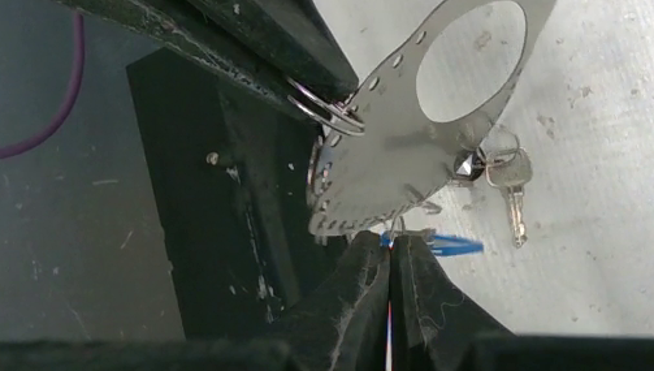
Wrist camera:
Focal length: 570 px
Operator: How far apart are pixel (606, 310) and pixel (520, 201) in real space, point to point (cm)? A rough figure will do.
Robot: approx. 7 centimetres
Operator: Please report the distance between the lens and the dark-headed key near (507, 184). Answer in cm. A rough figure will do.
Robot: approx. 30 centimetres
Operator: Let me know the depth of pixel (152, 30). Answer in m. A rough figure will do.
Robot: approx. 0.13 metres
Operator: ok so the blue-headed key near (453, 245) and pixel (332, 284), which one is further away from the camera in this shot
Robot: the blue-headed key near (453, 245)
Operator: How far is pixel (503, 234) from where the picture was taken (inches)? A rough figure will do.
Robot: approx. 12 inches
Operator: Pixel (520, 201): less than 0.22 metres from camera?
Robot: no
